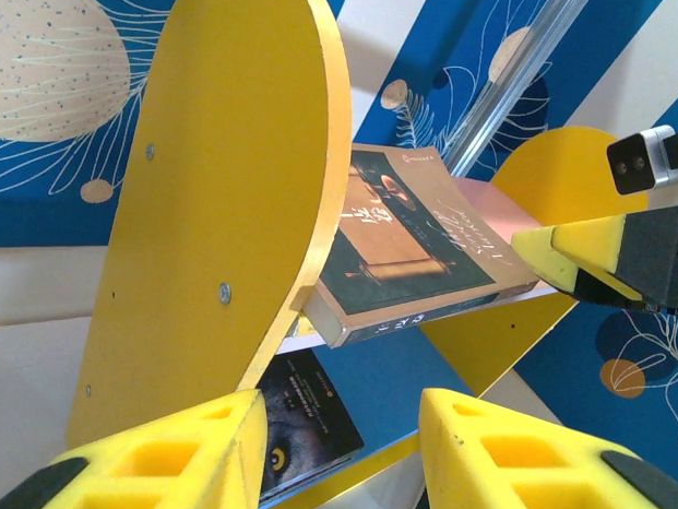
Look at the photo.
(1) Could you work out the distance between pixel (413, 338) and the round-topped side panel at pixel (226, 187)? Answer in a sentence.
Solution: I get 54.0 centimetres.
(2) Let me know the depth of pixel (472, 99). Tell me briefly.
Solution: 77.7 centimetres or so.
(3) What's the straight distance from pixel (552, 380) over to pixel (247, 74)? Tell me briefly.
Solution: About 76.4 centimetres.
(4) what is distance of pixel (185, 232) to the camera
Answer in a sentence.
Solution: I'd estimate 24.0 centimetres.
(5) The round-topped side panel at pixel (226, 187) closer than 10 centimetres to the lens?
Solution: Nope.
(6) Of the two, pixel (552, 380) and pixel (247, 74), which is closest to the camera? Answer in a sentence.
Solution: That's pixel (247, 74).
(7) If I drew a straight line from pixel (3, 323) to pixel (185, 232), how long would it be? Tell me briefly.
Solution: Around 49.1 centimetres, point to point.
